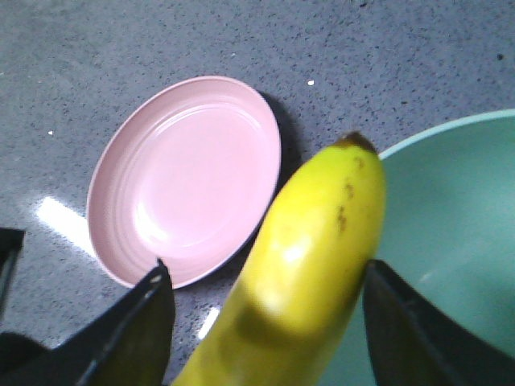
Input: A crop window starts centred on the image; to move it farther from the green bowl near (x=447, y=240), should it slide right or left?
Output: left
Input: Pushing it away from the image centre, which direction does the green bowl near (x=447, y=240) go: left or right?
Output: right
